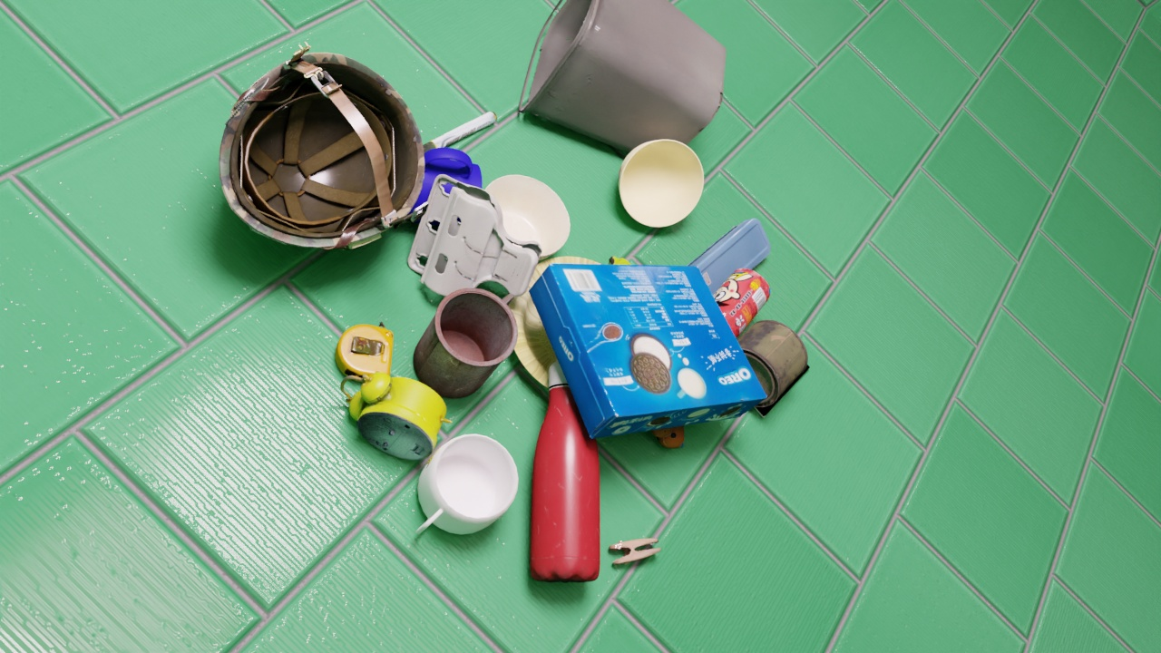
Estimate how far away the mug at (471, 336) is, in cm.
91.4
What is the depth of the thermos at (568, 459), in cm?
89.9
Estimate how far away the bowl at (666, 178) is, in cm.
114.2
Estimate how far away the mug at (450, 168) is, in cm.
97.8
